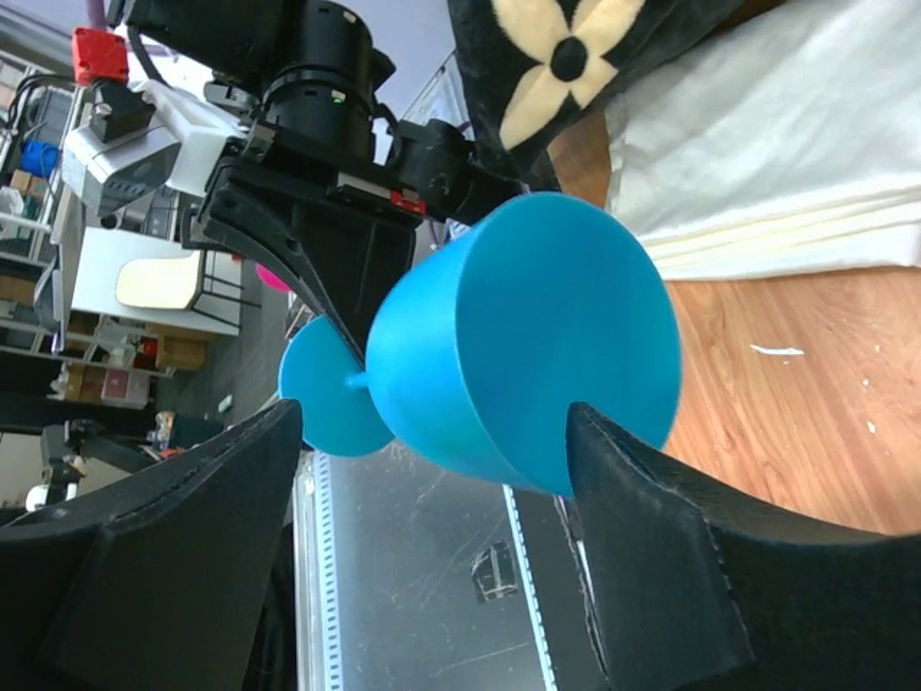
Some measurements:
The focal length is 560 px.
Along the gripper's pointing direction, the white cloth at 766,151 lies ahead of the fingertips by 0.27 m.
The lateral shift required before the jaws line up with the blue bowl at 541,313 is 0.03 m right.
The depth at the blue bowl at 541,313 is 0.16 m.
